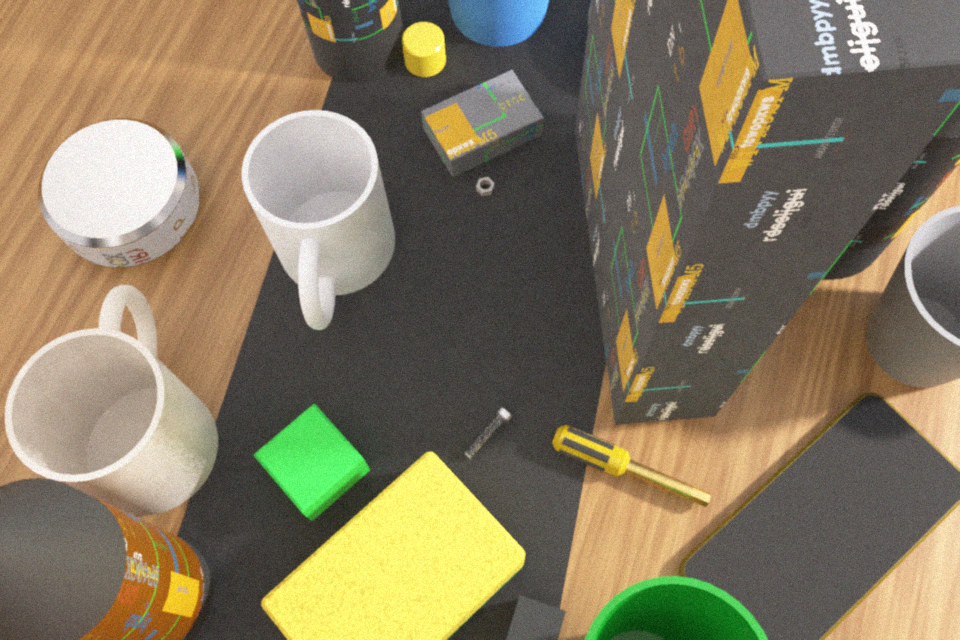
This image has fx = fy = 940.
The camera depth at the sponge at pixel (400, 566) is 45.0 cm.
The camera depth at the bolt at pixel (488, 432) is 50.6 cm.
The camera depth at the spot at pixel (593, 340) is 53.0 cm.
The camera depth at the can at pixel (119, 192) is 53.2 cm.
The camera depth at the spot at pixel (742, 217) is 28.8 cm.
The camera depth at the mug at pixel (315, 188) is 55.6 cm.
Between the sponge at pixel (400, 566) and the can at pixel (119, 192), the distance is 26.6 cm.
